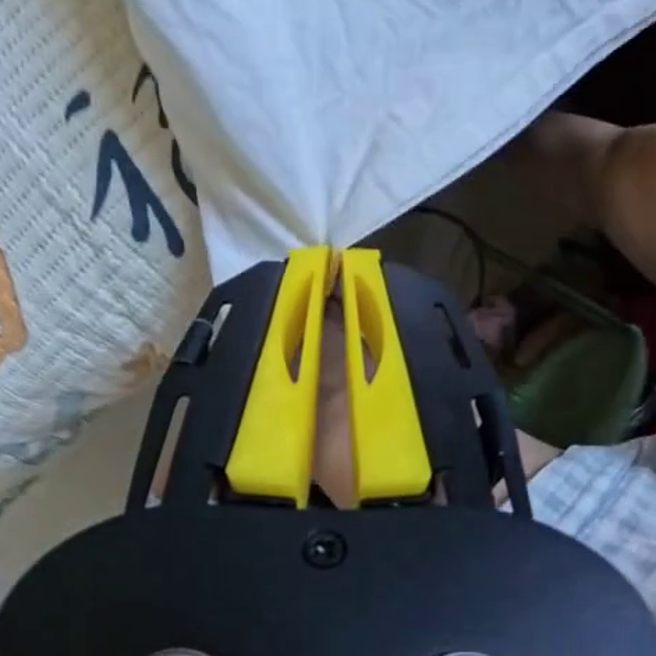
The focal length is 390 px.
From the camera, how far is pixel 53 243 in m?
0.187

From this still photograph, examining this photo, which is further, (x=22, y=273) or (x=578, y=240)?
(x=578, y=240)

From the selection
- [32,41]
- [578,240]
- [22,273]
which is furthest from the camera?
[578,240]

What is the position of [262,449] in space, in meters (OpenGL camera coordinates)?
(-0.012, -0.023, -0.073)

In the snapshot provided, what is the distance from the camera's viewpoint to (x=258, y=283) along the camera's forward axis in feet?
0.341

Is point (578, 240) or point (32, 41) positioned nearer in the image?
point (32, 41)

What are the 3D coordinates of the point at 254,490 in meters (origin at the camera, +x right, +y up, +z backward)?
(-0.013, -0.030, -0.069)

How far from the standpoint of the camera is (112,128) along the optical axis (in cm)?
16.7

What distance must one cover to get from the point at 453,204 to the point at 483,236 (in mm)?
122

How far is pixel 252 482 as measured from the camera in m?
0.069

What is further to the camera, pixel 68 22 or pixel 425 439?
pixel 68 22

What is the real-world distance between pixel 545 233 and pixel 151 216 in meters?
1.008

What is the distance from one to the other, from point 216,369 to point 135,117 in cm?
16.1

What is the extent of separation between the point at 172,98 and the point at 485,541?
0.203m

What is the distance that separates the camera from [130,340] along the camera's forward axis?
23.5cm

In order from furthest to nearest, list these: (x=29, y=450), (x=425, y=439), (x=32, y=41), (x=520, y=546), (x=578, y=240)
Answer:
(x=578, y=240) > (x=29, y=450) > (x=32, y=41) > (x=425, y=439) > (x=520, y=546)

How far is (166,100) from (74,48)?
0.205ft

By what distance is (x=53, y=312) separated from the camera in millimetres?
206

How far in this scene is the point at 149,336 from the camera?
9.42 inches

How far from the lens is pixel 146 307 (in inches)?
8.80

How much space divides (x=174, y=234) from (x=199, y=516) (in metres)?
0.179

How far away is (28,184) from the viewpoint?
0.168 metres

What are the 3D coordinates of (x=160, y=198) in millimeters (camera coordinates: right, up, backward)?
(-91, 67, -191)
